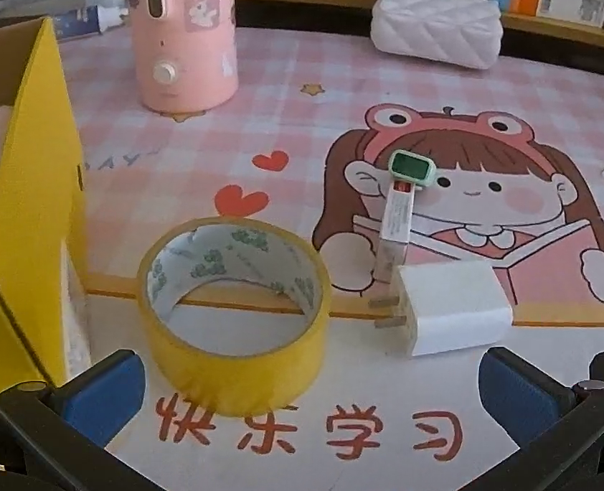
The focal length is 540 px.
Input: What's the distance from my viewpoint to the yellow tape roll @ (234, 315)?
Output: Approx. 267 millimetres
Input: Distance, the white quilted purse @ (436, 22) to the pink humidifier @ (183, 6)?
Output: Approx. 229 millimetres
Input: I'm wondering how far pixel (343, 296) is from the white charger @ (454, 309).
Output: Approx. 62 millimetres
